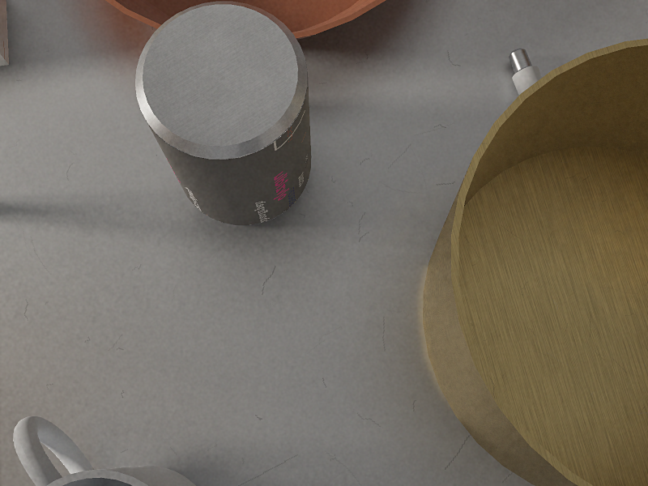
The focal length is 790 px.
* **the can at pixel x=229, y=109 vs pixel x=303, y=197 nearer camera:** can at pixel x=229, y=109
* **est. distance pixel x=69, y=464 to the can at pixel x=229, y=109 (millimetres):** 186
* **pixel x=585, y=310 to pixel x=608, y=74 straight line (millimetres):** 128
* **pixel x=585, y=310-pixel x=608, y=74 closer to camera:** pixel x=608, y=74
* **depth reading for pixel x=347, y=449 (millimetres):** 403
* **camera depth of pixel x=402, y=152 (millimetres):** 444
* **pixel x=50, y=270 camera range (millimetres):** 427
